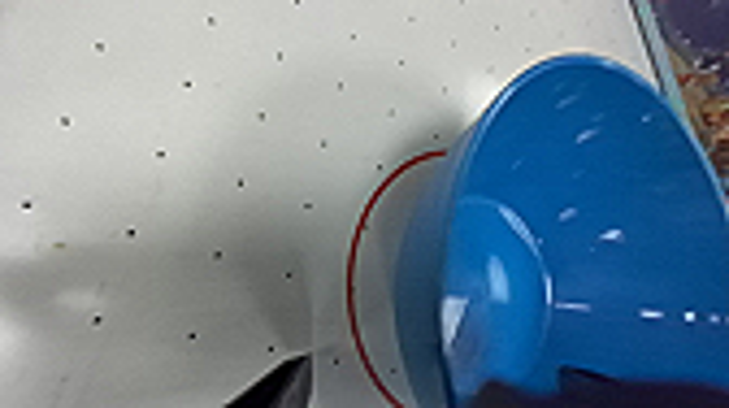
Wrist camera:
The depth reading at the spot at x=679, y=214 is 6.5 inches.
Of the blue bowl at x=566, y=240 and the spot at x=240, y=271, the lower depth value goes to the spot at x=240, y=271.
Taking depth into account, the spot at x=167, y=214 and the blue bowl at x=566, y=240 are 6.7 inches apart.
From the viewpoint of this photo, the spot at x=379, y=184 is 6.3 inches away.
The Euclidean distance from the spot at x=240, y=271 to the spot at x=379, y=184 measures 2.5 inches.
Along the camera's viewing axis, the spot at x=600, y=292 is 7.2 inches out.
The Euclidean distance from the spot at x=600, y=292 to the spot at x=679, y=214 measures 1.8 inches.
